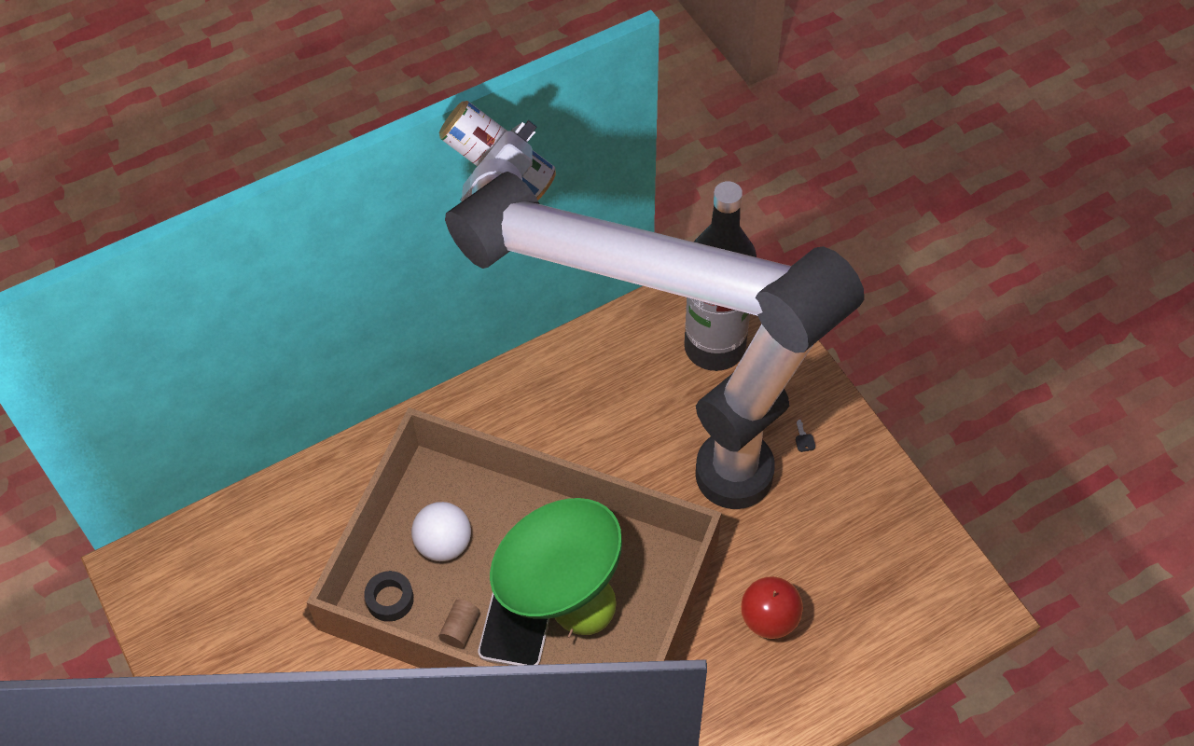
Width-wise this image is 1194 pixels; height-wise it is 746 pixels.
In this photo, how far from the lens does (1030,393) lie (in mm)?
2754

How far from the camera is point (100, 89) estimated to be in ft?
10.330

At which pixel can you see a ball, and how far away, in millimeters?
[441, 531], 1780 millimeters

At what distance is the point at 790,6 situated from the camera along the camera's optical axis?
3237 mm

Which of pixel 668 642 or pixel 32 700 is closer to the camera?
pixel 32 700

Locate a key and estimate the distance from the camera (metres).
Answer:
(804,439), 1.906 metres

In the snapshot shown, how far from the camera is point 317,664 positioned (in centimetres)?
177.0

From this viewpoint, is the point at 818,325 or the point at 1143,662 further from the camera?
the point at 1143,662

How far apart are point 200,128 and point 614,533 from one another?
1694mm

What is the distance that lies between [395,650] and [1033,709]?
1.153m

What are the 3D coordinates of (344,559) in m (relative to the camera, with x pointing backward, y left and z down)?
(-1.780, 0.278, 0.205)

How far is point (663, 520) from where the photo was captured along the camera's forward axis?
182.9 centimetres

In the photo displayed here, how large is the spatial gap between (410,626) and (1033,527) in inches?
48.66

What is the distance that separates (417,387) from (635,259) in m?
0.902

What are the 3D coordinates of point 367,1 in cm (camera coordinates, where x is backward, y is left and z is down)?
(-326.3, 46.3, -75.2)

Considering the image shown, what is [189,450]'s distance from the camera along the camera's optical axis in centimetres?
220.3

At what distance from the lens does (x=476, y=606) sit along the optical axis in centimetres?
177.3

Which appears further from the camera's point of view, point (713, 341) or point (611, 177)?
point (611, 177)

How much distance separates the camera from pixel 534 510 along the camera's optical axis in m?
1.863
